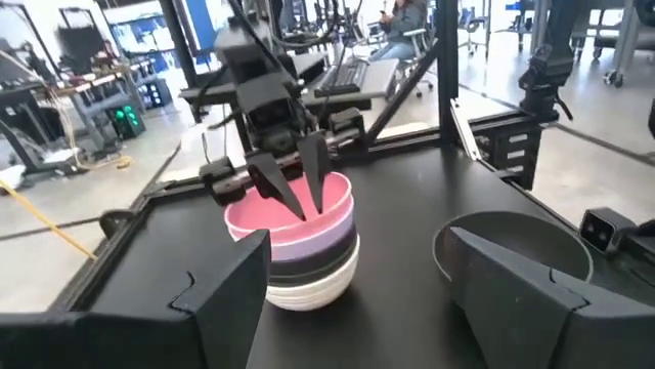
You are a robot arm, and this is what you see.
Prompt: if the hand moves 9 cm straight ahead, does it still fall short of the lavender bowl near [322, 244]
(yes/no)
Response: Yes

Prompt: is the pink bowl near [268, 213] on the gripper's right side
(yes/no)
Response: No

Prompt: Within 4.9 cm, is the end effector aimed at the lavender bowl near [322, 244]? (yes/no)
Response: No

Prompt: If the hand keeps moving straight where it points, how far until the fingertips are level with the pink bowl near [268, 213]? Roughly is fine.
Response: Looks like 29 cm.

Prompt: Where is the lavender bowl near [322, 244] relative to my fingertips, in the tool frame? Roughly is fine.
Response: Shift 2 cm to the left, 11 cm down and 20 cm forward.

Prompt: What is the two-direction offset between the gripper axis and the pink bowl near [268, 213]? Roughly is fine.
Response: The alignment correction needed for the pink bowl near [268, 213] in the end effector's frame is 9 cm to the left and 12 cm down.

